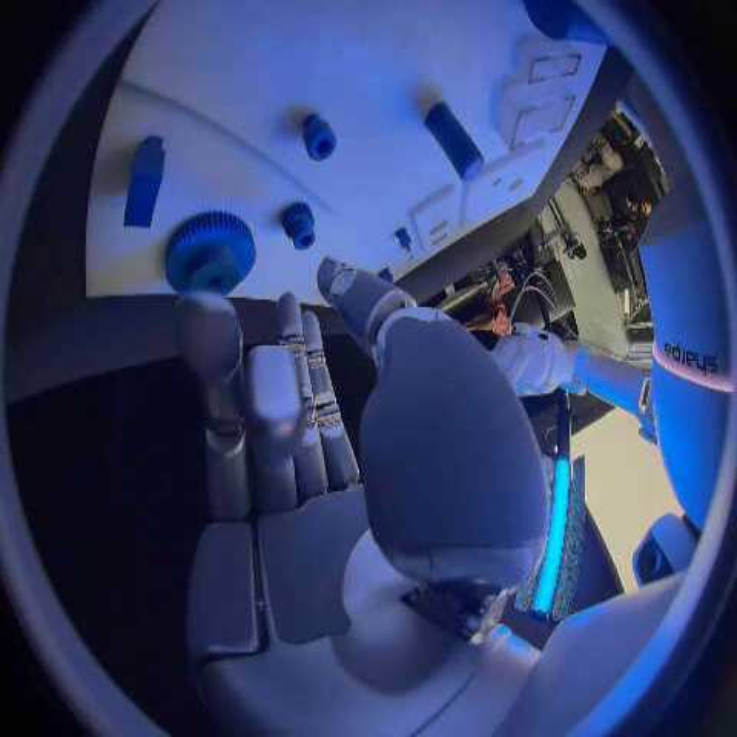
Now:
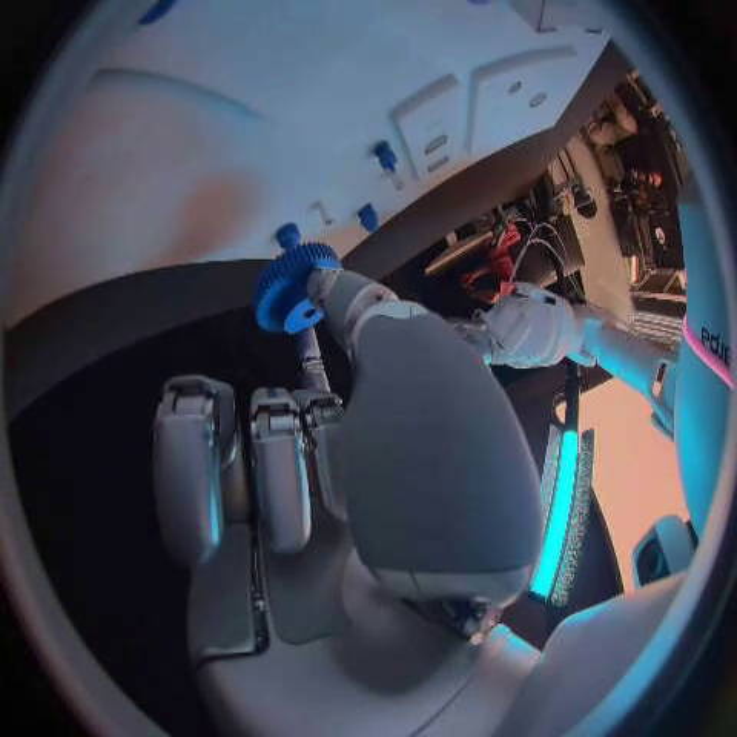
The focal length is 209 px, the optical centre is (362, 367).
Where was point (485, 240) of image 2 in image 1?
[481, 289]
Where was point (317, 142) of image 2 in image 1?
[361, 230]
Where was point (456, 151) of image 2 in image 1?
[453, 229]
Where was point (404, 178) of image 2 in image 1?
[414, 251]
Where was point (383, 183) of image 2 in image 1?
[399, 255]
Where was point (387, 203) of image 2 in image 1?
[401, 267]
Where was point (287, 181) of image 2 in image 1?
[336, 253]
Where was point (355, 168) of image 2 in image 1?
[381, 245]
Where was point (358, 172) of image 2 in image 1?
[383, 248]
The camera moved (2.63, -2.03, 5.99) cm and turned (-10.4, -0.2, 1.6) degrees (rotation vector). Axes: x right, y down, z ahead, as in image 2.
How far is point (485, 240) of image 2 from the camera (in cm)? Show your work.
Match in image 1: (481, 289)
Lens distortion: too large to triangulate
Depth: about 126.6 cm
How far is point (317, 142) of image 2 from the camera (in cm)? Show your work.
Match in image 1: (361, 230)
Lens distortion: too large to triangulate
Depth: about 10.5 cm
